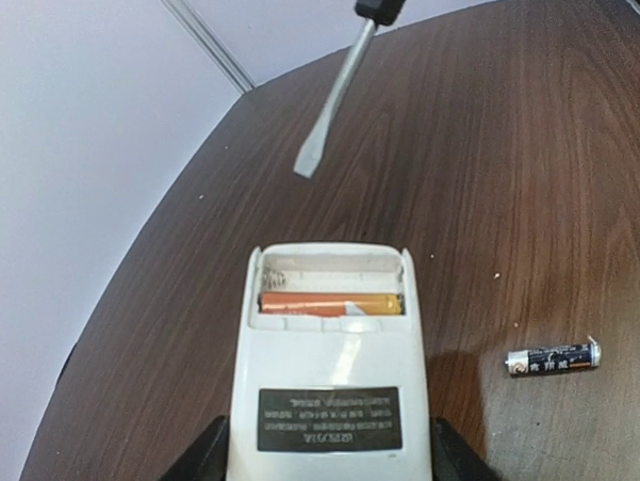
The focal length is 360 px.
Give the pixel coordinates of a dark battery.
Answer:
[553, 357]

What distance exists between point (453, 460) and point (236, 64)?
821 mm

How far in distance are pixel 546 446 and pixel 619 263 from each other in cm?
9.3

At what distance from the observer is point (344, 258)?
118mm

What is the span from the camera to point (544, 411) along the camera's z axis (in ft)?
0.387

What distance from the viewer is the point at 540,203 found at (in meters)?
0.180

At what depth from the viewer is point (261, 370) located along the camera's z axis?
91mm

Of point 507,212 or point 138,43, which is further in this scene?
point 138,43

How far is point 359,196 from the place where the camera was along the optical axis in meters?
0.276

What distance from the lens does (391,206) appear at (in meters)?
0.249

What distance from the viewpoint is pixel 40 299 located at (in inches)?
17.48

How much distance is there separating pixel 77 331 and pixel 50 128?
336mm

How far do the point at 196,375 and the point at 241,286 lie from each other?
0.271 ft

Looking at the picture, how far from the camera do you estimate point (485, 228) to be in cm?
19.3

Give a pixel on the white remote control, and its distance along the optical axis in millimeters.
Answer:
[332, 369], 91 millimeters

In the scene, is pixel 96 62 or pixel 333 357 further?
pixel 96 62

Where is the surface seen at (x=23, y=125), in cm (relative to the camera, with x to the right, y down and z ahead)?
(-47.6, -18.8, 42.2)

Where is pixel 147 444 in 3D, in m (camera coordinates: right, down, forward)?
(-0.141, 0.164, 0.236)

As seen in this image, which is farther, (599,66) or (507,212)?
(599,66)
